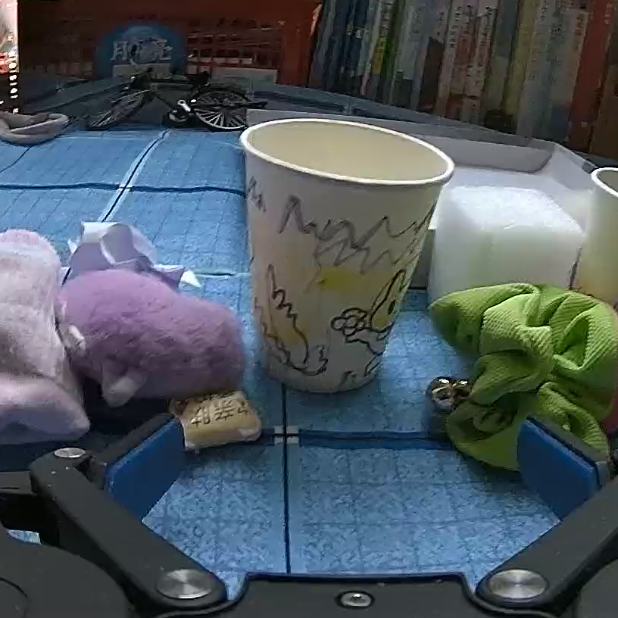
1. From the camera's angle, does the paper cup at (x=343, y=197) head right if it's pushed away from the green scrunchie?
No.
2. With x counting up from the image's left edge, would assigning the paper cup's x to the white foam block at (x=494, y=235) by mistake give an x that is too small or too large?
Too small.
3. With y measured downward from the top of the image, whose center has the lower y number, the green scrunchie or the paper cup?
The paper cup.
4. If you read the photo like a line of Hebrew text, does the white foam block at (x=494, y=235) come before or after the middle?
Before.
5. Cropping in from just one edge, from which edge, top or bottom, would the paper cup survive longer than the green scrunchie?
Bottom.
